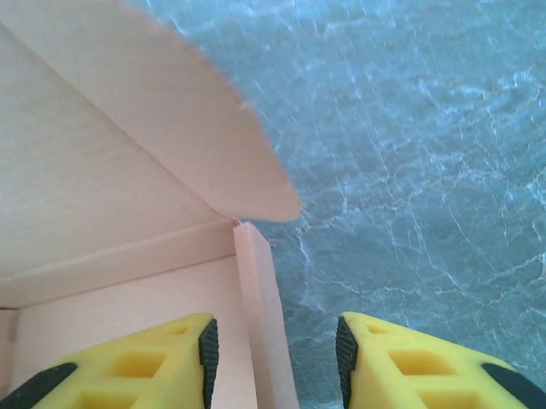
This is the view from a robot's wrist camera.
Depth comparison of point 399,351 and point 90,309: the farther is point 90,309.
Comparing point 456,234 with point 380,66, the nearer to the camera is point 456,234.
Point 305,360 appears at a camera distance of 17.8 centimetres.
